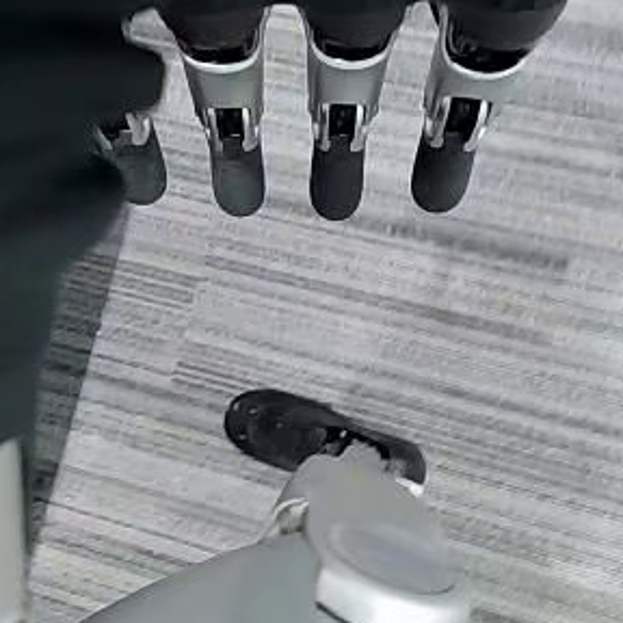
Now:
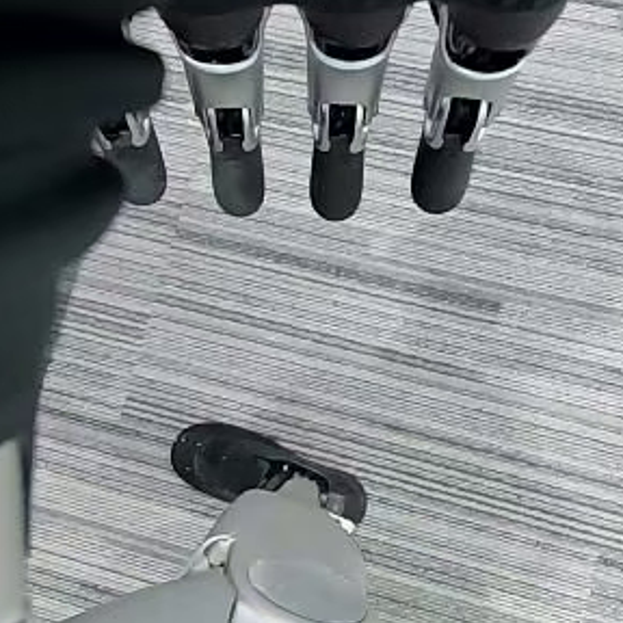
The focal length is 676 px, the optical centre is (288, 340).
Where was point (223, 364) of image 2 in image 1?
[275, 328]
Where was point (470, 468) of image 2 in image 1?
[534, 434]
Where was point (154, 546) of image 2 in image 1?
[208, 512]
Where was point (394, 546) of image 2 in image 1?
[454, 514]
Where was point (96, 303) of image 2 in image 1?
[144, 267]
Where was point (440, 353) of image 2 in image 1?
[503, 314]
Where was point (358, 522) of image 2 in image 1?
[421, 489]
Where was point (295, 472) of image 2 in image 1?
[353, 439]
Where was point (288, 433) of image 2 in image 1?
[343, 399]
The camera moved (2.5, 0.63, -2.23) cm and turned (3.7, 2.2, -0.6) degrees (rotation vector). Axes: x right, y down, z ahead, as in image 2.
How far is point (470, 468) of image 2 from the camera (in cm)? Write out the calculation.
Same point in image 1: (534, 434)
Lens distortion: small
Without the rotation = (534, 434) rotated by (-3.7, -2.2, 0.6) degrees = (506, 480)
Parallax in x = 506 − 470 = 36 px
Pixels from centre = 506 − 288 = 218 px
Depth = (focal length × move right − pixels from centre × move ahead) ÷ parallax = (676 × 2.5 − 218 × (-2.23)) ÷ 36 = (1690 − (-486.14)) ÷ 36 = 2176.14 ÷ 36 = 60.4 cm
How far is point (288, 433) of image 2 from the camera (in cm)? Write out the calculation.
Same point in image 1: (343, 399)
Lens distortion: small
Without the rotation = (343, 399) rotated by (-3.7, -2.2, 0.6) degrees = (316, 444)
Parallax in x = 316 − 288 = 28 px
Pixels from centre = 316 − 288 = 28 px
Depth = (focal length × move right − pixels from centre × move ahead) ÷ parallax = (676 × 2.5 − 28 × (-2.23)) ÷ 28 = (1690 − (-62.44)) ÷ 28 = 1752.44 ÷ 28 = 62.6 cm
